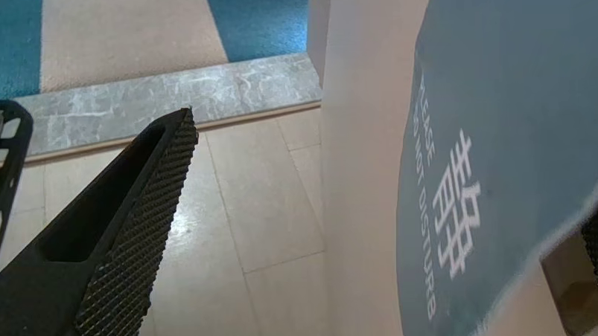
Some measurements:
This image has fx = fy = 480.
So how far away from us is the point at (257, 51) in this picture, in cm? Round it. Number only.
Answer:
155
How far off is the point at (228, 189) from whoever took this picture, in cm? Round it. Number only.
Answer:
122
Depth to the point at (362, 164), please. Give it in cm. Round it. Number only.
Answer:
61
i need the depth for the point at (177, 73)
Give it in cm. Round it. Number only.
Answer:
146
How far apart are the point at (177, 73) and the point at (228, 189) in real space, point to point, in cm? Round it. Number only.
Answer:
45
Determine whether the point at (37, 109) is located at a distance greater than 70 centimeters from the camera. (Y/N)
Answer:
Y
